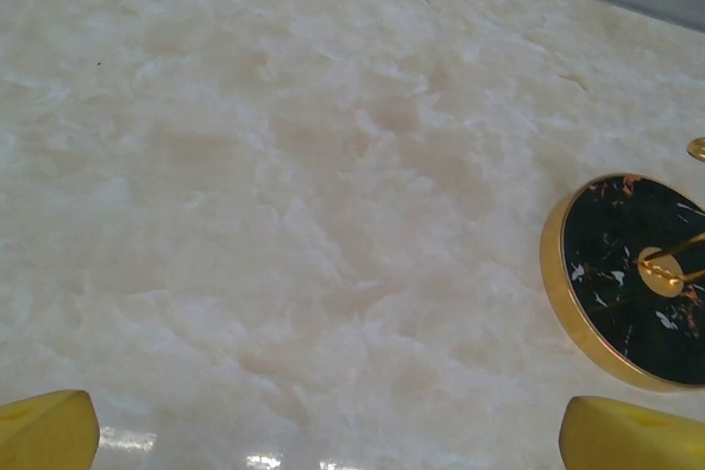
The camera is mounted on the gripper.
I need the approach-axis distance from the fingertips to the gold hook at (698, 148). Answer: 6.0 in
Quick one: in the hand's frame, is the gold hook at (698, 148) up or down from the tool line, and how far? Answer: up by 0.7 in
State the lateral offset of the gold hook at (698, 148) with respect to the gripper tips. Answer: right by 7.0 in
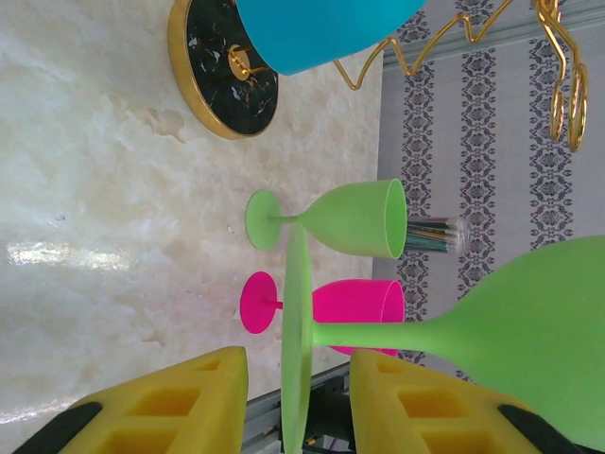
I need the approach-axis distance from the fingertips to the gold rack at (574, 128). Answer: 6.9 in
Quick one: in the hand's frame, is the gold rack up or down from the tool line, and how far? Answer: up by 1.1 in
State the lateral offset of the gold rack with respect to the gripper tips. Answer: right by 7.0 in
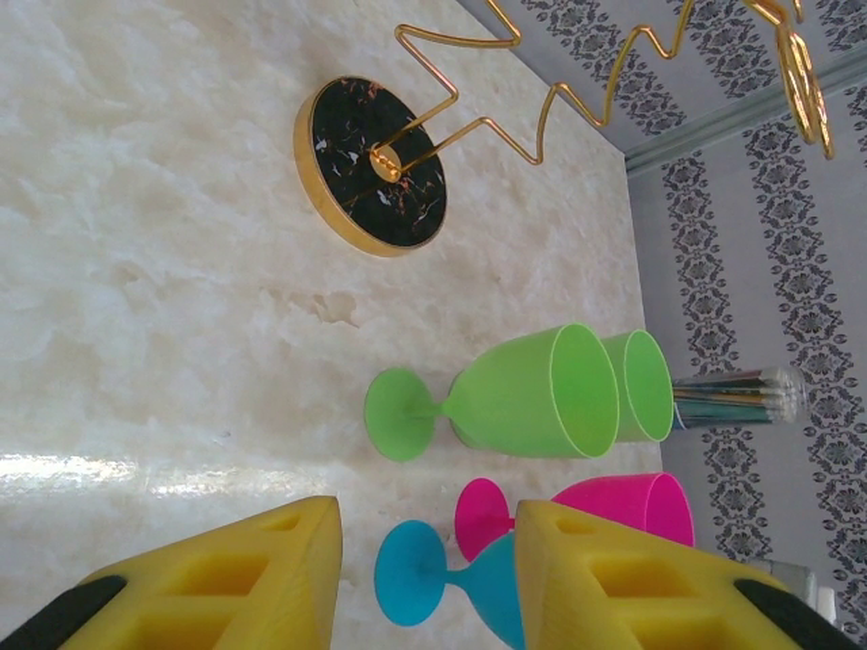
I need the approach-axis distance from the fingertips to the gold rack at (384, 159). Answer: 15.6 in
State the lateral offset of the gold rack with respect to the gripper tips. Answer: left by 1.5 in
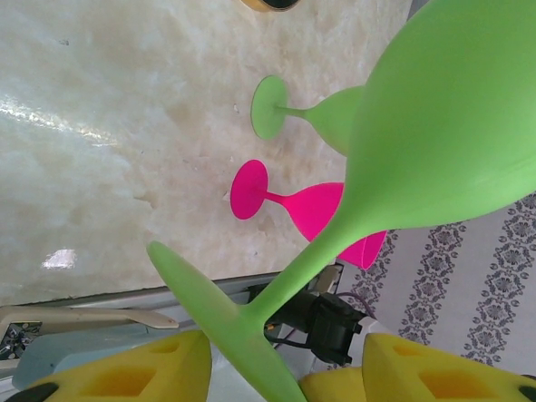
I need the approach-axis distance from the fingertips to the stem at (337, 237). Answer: 1.2 in
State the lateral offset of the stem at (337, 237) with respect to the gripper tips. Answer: right by 0.6 in
